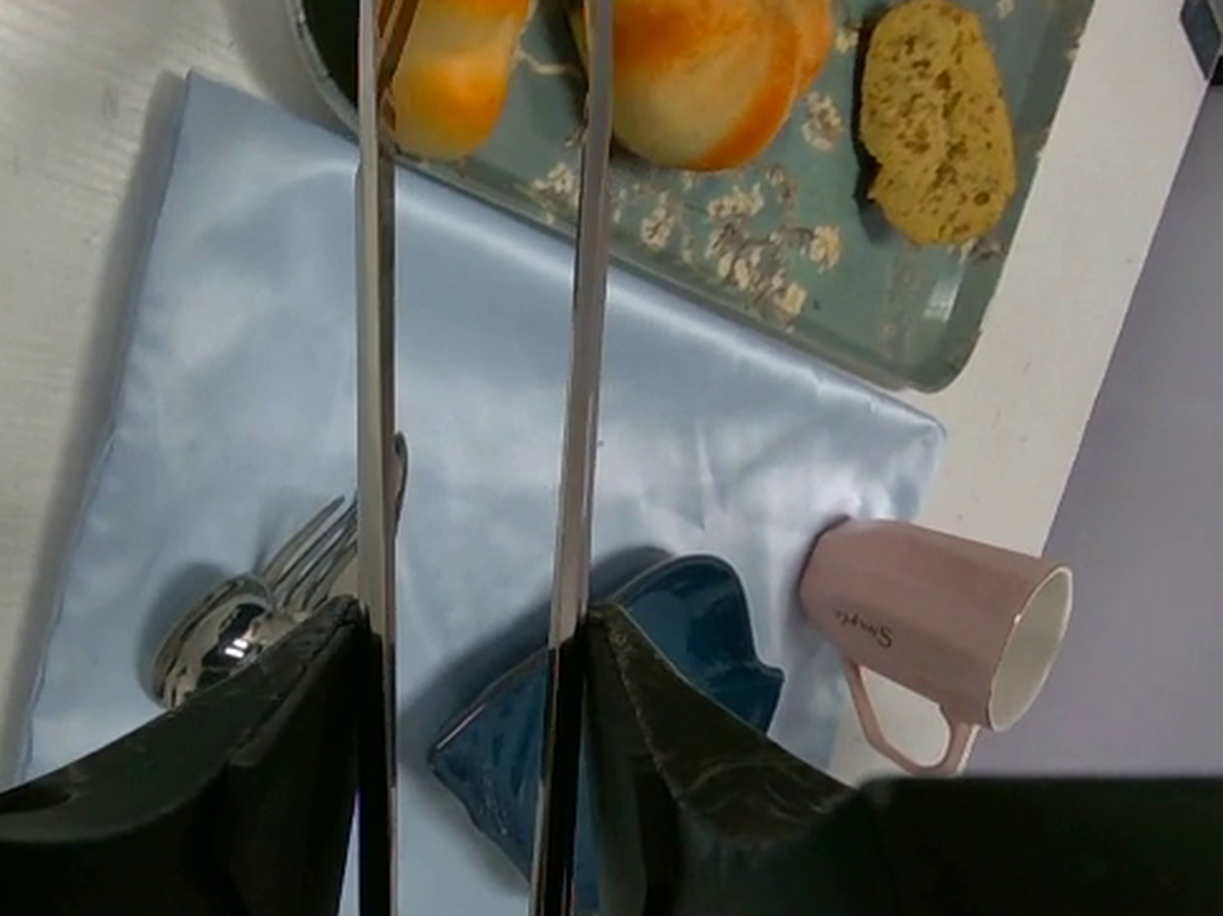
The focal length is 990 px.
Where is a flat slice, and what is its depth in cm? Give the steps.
Pixel: (932, 122)
Endpoints: (859, 132), (1006, 109)
Apparent span = √((1006 − 859)² + (132 − 109)²) = 149 px
True span ≈ 6.6 cm
Depth = focal length × true span / apparent span = 990 × 6.6 / 149 = 43.9 cm
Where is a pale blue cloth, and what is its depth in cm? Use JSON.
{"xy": [680, 454], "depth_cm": 41.4}
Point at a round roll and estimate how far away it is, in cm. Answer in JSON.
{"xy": [705, 26], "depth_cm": 28.7}
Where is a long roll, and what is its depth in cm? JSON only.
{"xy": [466, 26], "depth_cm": 23.4}
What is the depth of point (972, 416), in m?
0.616
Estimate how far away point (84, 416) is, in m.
0.241
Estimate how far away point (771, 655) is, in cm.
51.8
